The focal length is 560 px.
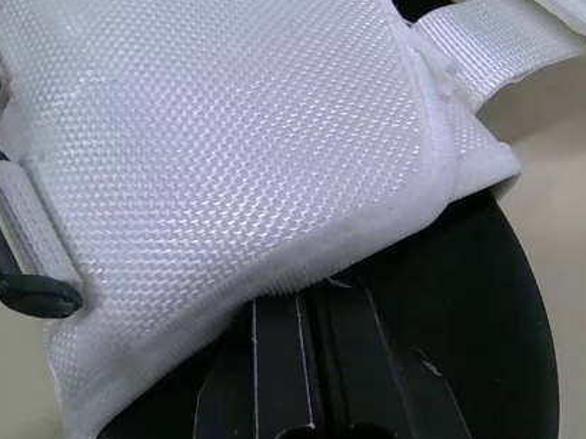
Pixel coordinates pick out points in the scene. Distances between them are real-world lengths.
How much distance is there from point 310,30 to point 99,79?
3.8 cm

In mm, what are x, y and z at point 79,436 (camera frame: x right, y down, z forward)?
(-34, 35, 86)

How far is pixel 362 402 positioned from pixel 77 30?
80 mm

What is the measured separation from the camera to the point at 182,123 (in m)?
0.089

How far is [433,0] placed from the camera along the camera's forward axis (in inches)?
5.71

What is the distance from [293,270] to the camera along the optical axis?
8.2cm

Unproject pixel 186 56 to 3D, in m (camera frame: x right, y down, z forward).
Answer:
(-0.018, -0.027, 0.095)

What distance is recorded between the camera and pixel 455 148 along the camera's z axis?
9.7cm

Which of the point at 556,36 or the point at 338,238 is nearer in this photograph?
the point at 338,238

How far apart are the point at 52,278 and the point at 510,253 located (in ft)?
0.283

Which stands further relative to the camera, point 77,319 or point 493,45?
point 493,45

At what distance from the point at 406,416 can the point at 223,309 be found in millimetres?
31

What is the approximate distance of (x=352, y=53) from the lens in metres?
0.100

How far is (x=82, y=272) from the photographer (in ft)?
0.270

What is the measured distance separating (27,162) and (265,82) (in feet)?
0.138

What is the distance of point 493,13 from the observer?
5.08 inches

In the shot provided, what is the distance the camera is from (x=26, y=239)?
81mm

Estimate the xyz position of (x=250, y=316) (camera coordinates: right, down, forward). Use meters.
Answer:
(-0.006, 0.014, 0.080)

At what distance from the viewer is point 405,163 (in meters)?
0.089
